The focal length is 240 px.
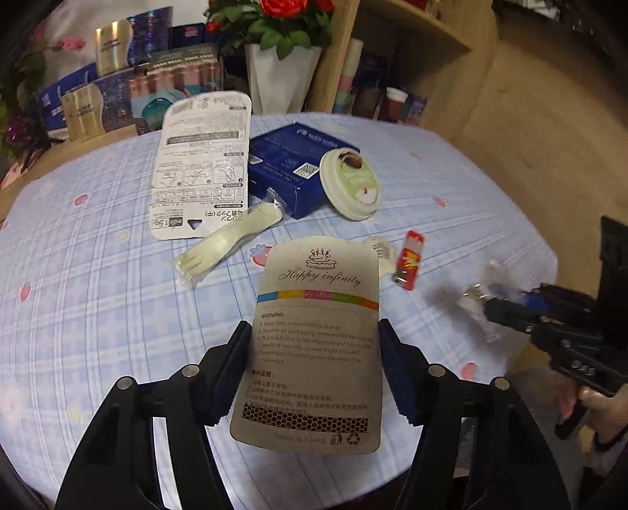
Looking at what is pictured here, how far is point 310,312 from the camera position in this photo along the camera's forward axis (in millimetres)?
109

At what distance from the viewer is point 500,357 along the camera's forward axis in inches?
7.69

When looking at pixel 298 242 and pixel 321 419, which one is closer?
pixel 321 419

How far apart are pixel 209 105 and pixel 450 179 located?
1.485ft

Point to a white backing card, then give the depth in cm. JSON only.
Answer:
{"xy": [204, 165], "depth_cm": 22.1}

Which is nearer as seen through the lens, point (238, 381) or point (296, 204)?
point (238, 381)

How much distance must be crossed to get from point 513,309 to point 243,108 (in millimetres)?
309

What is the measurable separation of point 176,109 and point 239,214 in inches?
6.09

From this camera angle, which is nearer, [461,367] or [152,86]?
[461,367]

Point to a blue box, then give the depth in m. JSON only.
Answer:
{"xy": [291, 169], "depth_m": 0.252}

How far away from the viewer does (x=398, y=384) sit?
8.1 cm

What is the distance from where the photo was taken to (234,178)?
0.755ft

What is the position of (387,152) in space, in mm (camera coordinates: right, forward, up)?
(149, 425, 214)

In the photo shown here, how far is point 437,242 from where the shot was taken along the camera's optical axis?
0.930ft

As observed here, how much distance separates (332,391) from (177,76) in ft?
1.73

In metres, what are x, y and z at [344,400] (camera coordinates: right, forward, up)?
(0.013, 0.088, -0.058)

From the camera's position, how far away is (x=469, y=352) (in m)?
0.20

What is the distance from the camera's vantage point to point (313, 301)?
11.2cm

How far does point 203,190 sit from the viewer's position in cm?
22.5

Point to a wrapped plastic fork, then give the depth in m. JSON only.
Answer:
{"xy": [232, 239], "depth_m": 0.204}

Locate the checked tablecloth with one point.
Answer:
(98,314)
